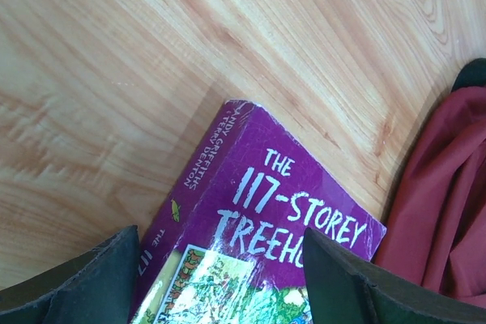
(1) Which way must the camera pan, left or right, for the bag at 475,215 to leave the frame without ever passing the middle?
Solution: Left
(2) Hooking the bag at 475,215 and towing it rightward across the picture would take it which way, away from the centre or toward the centre?
Solution: Away from the centre
